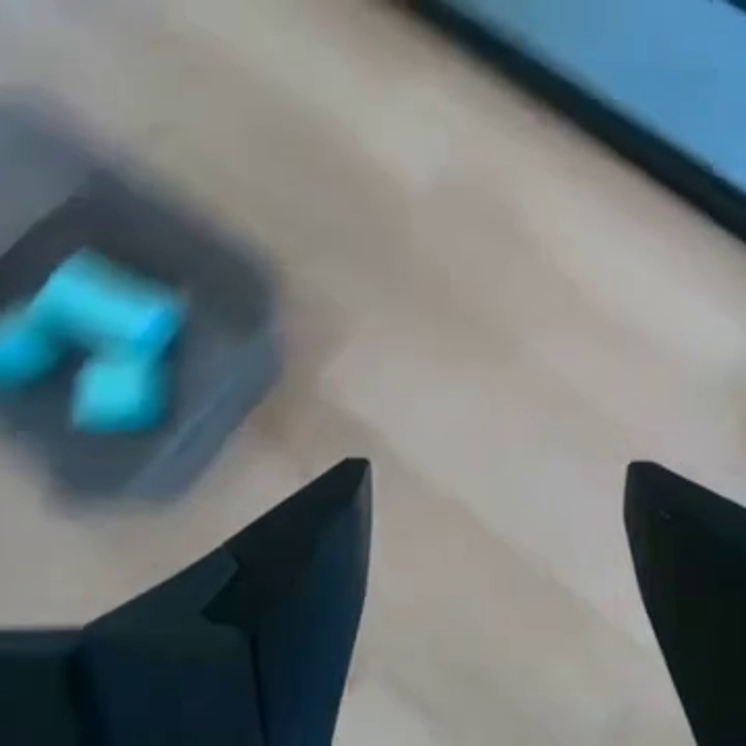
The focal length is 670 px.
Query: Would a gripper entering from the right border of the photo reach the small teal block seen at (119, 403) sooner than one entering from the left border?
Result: no
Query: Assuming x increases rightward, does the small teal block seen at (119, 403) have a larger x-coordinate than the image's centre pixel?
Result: no
